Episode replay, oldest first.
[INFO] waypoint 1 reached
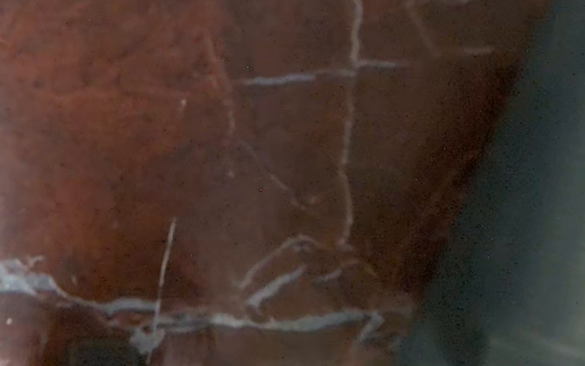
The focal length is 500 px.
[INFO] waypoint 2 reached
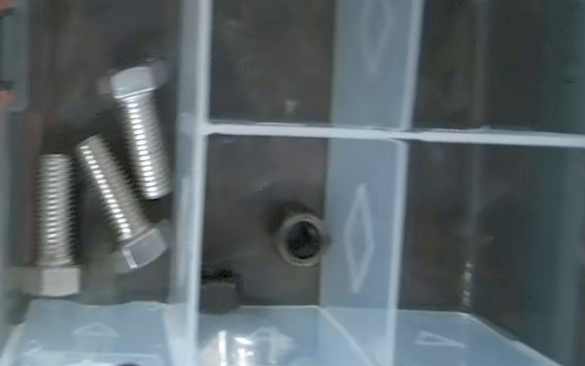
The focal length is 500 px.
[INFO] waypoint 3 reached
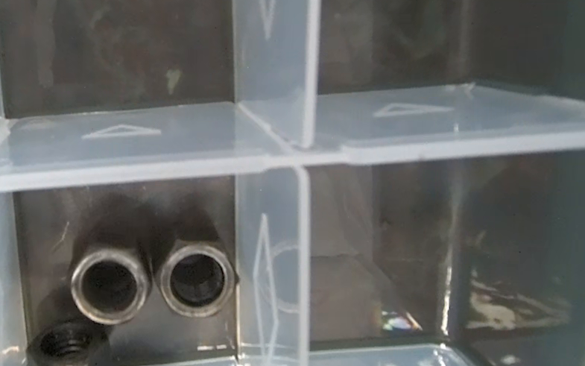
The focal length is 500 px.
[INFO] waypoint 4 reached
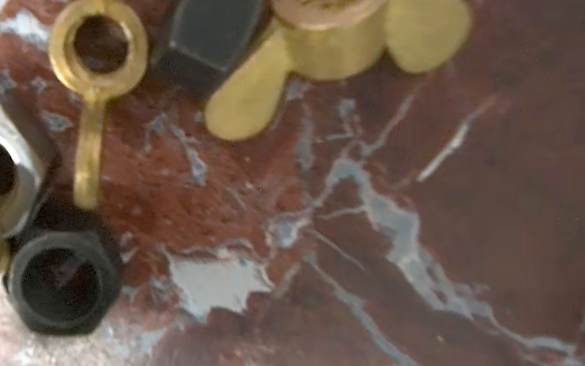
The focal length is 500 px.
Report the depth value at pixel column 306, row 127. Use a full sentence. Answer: As far as I can tell, pixel column 306, row 127 is 106 millimetres from the camera.
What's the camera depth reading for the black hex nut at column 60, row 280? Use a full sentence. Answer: Relative to the camera, the black hex nut at column 60, row 280 sits at a depth of 94 millimetres.
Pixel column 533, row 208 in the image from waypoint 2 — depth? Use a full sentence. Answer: Measured from the camera, pixel column 533, row 208 in the image from waypoint 2 is 228 millimetres away.
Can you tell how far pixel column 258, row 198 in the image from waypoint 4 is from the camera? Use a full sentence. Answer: Pixel column 258, row 198 in the image from waypoint 4 lies at roughly 108 millimetres from the camera.
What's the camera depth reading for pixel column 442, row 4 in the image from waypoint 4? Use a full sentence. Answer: From the lens, pixel column 442, row 4 in the image from waypoint 4 is about 97 millimetres away.
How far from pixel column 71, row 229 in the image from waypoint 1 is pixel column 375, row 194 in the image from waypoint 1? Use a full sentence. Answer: Taking depth into account, pixel column 375, row 194 in the image from waypoint 1 and pixel column 71, row 229 in the image from waypoint 1 are 57 millimetres apart.
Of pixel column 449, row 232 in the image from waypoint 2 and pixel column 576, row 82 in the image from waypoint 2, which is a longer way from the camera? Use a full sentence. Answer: Of pixel column 449, row 232 in the image from waypoint 2 and pixel column 576, row 82 in the image from waypoint 2, the more remote from the camera is pixel column 449, row 232 in the image from waypoint 2.
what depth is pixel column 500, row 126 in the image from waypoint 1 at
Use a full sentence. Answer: The range from the camera to pixel column 500, row 126 in the image from waypoint 1 is 105 millimetres.
